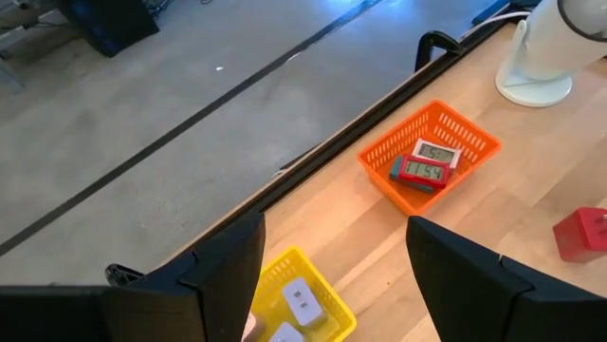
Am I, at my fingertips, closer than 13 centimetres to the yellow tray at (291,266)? nope
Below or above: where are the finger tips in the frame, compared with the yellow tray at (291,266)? above
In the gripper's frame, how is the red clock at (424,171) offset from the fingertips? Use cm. 15 centimetres right, 8 centimetres down, 30 centimetres forward
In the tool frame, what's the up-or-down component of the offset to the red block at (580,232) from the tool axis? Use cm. 12 centimetres down
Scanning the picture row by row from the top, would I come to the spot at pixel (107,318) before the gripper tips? nope
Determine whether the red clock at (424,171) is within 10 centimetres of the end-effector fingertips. nope
